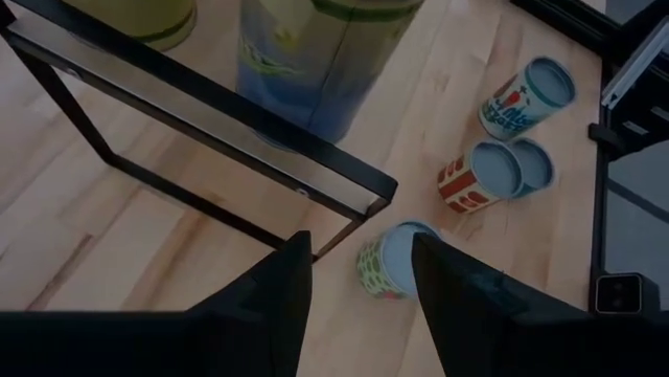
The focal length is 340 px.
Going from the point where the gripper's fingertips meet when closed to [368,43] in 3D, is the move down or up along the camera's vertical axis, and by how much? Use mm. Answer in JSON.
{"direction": "up", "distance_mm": 71}

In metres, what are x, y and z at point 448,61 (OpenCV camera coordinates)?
(0.152, -0.177, 0.457)

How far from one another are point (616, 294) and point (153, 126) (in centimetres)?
49.8

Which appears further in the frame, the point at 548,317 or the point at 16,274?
the point at 16,274

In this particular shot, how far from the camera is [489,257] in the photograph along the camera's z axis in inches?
14.39

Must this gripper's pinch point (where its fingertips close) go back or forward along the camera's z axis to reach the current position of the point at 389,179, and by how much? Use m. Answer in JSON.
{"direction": "forward", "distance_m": 0.040}

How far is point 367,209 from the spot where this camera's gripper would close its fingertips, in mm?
69

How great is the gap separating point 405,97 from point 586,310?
1.046 feet

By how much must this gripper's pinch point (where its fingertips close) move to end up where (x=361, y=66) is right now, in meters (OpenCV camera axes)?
(-0.001, -0.067, 0.019)

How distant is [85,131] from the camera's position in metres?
0.252

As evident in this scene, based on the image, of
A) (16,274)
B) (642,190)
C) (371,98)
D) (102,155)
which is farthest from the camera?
(642,190)

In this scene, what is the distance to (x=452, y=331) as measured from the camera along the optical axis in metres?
0.079

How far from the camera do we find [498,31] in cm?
51.2

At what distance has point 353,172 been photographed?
5.81 inches

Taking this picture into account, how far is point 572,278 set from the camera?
15.21 inches

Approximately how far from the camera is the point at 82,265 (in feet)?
0.846

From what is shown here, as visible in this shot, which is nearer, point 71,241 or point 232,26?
point 232,26

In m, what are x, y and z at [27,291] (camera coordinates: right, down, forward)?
(-0.224, 0.072, 0.243)

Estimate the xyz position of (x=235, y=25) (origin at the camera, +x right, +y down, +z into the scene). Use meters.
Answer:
(-0.059, -0.097, 0.197)

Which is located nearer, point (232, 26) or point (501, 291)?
point (501, 291)

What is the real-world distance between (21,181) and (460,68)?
0.489 metres

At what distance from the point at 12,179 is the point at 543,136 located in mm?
576

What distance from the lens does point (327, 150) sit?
148 millimetres

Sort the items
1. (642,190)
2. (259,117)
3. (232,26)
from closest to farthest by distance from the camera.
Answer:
1. (259,117)
2. (232,26)
3. (642,190)

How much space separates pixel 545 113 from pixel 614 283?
0.651ft

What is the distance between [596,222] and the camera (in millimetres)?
427

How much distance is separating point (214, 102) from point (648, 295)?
1.423 ft
